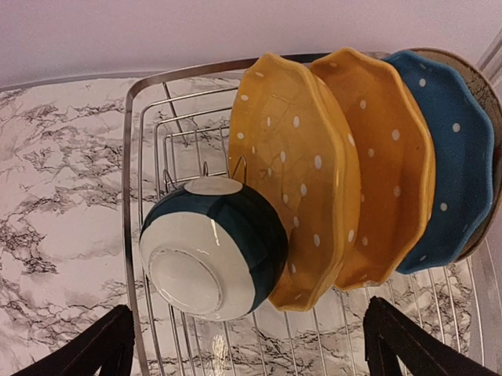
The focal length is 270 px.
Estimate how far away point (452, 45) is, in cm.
27.4
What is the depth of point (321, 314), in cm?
26.4
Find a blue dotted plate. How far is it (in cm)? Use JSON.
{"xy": [460, 128], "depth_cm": 15.4}
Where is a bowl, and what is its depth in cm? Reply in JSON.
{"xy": [213, 240], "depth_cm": 15.8}
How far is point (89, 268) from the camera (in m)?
0.284
